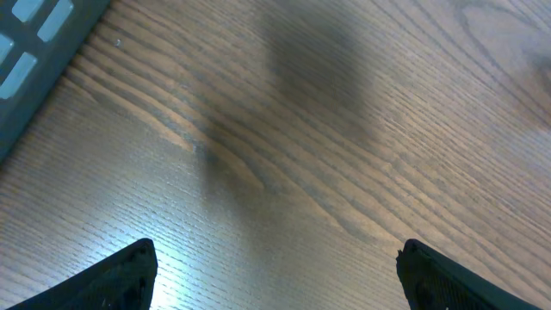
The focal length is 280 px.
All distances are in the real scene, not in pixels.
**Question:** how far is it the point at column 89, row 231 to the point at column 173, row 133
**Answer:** roughly 87 mm

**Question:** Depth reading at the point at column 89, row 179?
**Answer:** roughly 190 mm

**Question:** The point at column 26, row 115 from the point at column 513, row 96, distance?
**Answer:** roughly 415 mm

